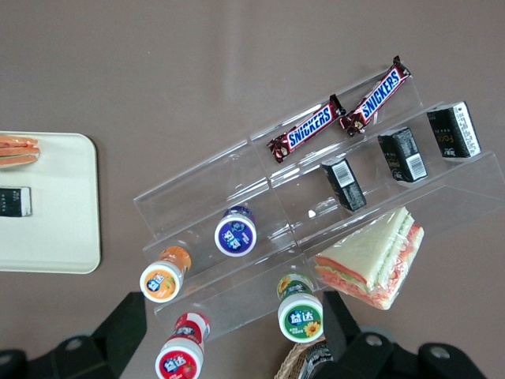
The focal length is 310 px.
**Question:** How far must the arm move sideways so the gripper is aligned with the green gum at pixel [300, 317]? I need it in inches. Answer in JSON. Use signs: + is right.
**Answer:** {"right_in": 2.4}

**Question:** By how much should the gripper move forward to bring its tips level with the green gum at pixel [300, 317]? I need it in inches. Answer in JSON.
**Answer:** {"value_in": 7.2}

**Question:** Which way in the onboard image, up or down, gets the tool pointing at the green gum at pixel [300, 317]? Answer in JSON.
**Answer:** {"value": "down"}

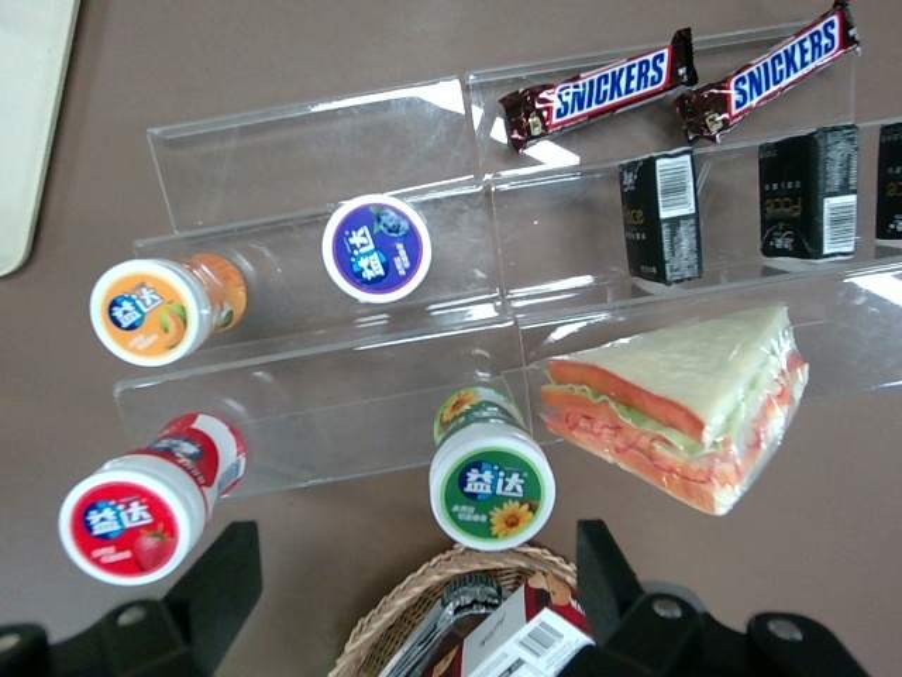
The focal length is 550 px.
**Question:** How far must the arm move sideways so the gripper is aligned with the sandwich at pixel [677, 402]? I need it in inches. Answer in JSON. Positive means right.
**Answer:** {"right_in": 3.9}

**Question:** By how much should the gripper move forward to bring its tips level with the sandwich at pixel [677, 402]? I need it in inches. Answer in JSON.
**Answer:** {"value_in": 2.8}

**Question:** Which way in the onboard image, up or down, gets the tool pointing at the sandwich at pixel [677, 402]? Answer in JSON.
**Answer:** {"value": "up"}

